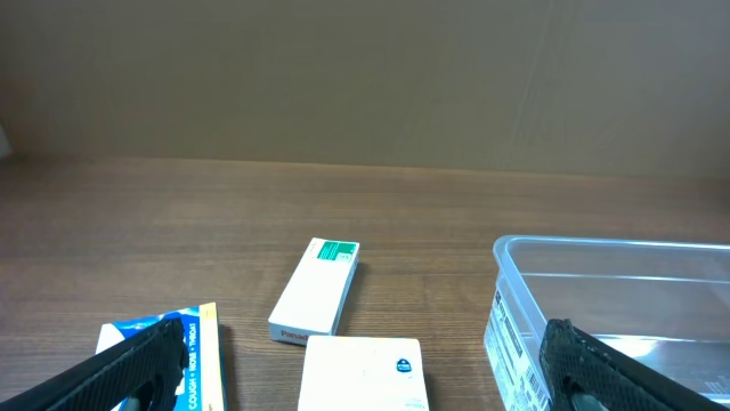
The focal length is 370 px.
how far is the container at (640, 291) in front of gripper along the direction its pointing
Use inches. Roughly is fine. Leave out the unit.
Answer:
7
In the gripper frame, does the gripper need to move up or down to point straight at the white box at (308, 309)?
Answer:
down
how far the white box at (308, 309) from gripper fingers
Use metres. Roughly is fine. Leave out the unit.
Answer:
0.22
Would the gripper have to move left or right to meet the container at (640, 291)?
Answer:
right
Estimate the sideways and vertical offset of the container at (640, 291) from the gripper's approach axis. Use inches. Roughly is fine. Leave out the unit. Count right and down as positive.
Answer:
9, 5
